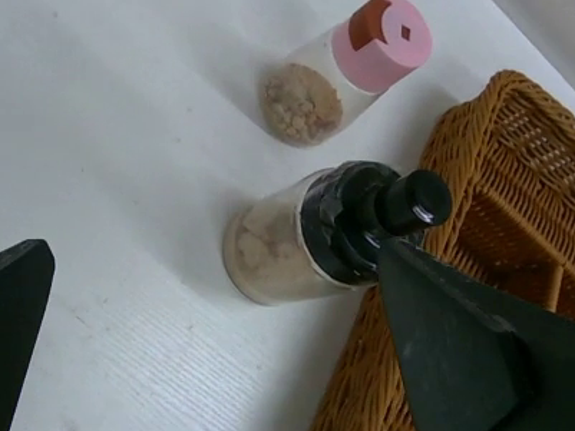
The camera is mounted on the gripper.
the pink-capped bottle camera range	32.9 centimetres.
the pink-capped bottle lateral position vs fingertips	Right 6.5 centimetres.
fingertips to the wicker tray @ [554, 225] along approach axis	19.7 centimetres.
